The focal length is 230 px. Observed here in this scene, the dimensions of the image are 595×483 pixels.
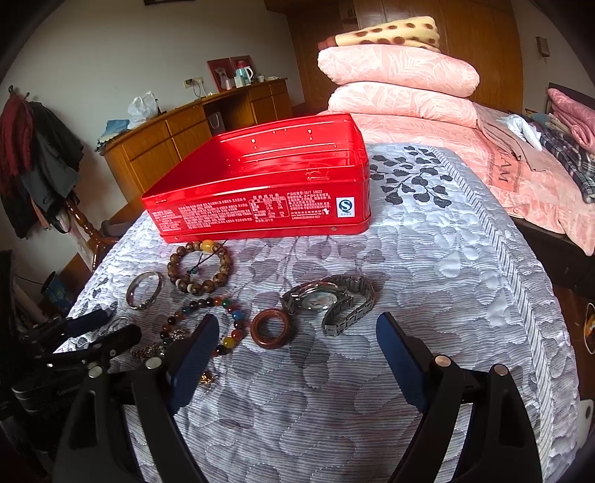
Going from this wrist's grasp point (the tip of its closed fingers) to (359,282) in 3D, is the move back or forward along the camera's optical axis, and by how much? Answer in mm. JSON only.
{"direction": "forward", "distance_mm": 20}

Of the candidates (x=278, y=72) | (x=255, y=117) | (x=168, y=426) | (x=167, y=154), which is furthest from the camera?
(x=278, y=72)

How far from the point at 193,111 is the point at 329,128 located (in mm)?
1639

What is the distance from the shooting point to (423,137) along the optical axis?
572 mm

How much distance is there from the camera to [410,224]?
0.202 meters

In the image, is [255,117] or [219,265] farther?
[255,117]

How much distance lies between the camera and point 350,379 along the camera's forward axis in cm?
11.7

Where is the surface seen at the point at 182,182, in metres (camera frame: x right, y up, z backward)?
(-0.165, 0.101, -0.287)

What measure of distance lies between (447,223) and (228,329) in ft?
0.726

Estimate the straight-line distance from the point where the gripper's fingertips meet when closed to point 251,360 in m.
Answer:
0.047

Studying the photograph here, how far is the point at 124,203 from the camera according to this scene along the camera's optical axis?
150.2cm

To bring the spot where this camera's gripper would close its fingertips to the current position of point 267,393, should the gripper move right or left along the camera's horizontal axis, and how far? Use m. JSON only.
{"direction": "left", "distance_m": 0.019}

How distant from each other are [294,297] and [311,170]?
0.313 ft

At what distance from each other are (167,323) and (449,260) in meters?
0.239

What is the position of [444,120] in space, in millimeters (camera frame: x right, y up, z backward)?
(564, 510, -633)

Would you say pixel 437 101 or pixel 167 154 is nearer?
pixel 437 101

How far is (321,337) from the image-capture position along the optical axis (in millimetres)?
141

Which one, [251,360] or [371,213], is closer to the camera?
[251,360]

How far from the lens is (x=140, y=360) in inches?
5.55

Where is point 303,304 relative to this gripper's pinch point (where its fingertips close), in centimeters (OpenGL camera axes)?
(0.3, 0.3, -2.1)

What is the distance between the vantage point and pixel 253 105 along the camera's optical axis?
76.65 inches

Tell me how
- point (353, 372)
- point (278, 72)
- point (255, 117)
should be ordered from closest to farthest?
point (353, 372)
point (255, 117)
point (278, 72)

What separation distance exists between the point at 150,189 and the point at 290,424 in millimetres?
278

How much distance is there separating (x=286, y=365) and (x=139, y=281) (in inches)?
7.63

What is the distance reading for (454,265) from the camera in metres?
0.157

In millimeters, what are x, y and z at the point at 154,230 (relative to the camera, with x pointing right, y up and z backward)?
(-214, 34, -291)

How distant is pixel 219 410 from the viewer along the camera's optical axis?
0.112m
